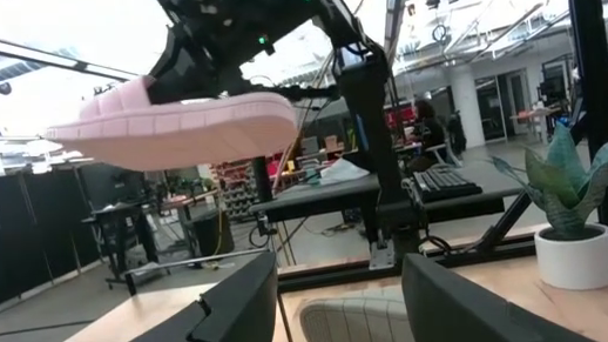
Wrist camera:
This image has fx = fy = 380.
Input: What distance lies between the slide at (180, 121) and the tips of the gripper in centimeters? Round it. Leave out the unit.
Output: 26
